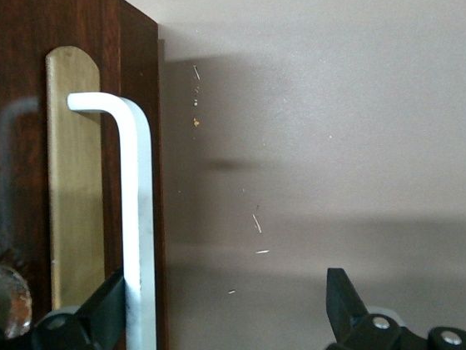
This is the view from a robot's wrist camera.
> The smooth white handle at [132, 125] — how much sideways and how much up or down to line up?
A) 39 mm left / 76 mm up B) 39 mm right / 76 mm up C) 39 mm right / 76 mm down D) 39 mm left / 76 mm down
A) 39 mm left / 76 mm up
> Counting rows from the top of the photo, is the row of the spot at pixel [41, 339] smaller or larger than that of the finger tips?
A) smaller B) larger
B) larger
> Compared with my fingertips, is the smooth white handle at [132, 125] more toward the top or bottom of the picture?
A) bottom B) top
B) top
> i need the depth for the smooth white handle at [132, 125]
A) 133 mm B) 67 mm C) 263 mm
A) 133 mm
